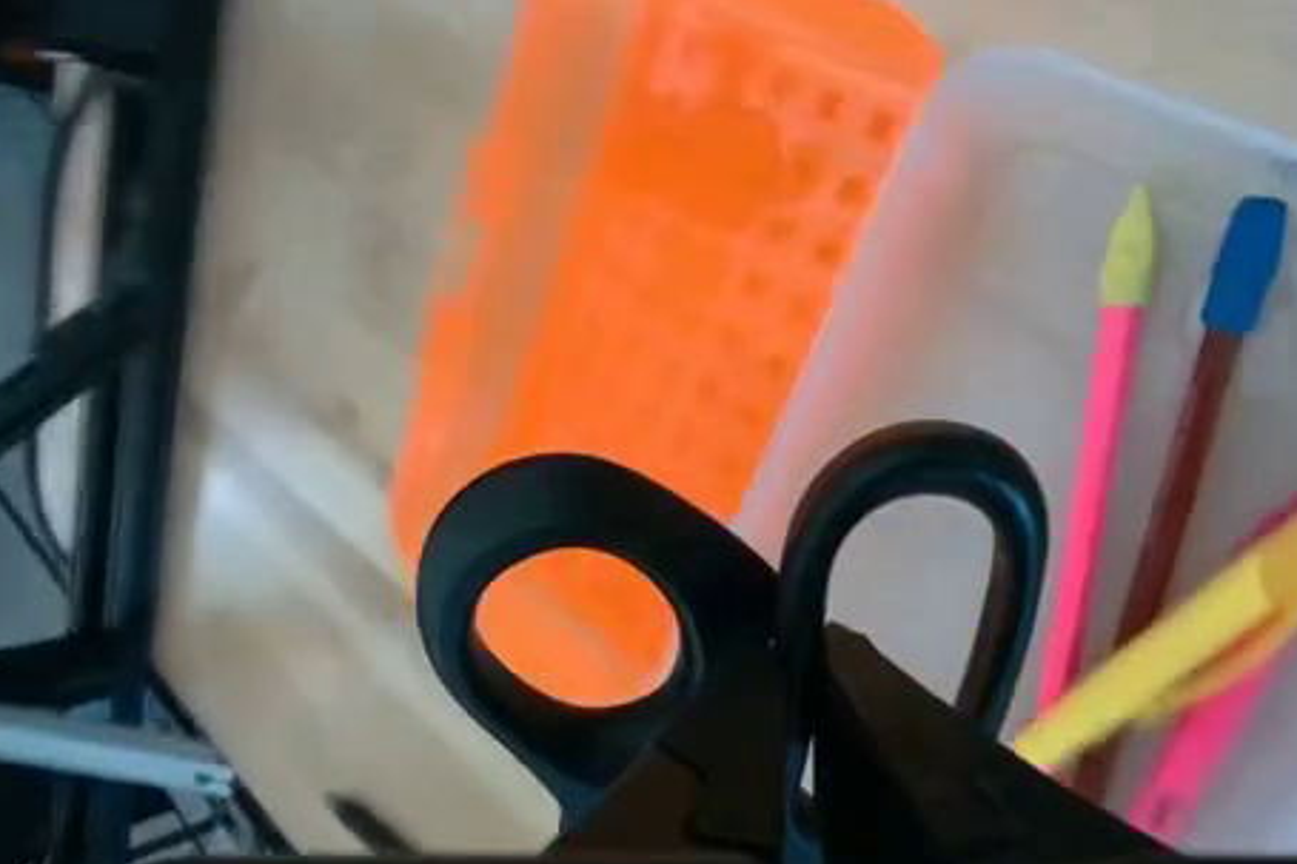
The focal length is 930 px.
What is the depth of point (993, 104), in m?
0.211
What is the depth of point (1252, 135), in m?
0.182
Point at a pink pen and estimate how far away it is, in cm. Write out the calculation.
Pixel: (1130, 263)
Edge pixels: (1044, 708), (1143, 190)
Apparent size = sqrt((1143 - 1044)^2 + (708 - 190)^2) = 527 px
True size: about 11.7 cm
Distance from the camera = focal length * true size / apparent size = 930 * 11.7 / 527 = 20.6 cm
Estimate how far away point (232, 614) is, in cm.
48.0
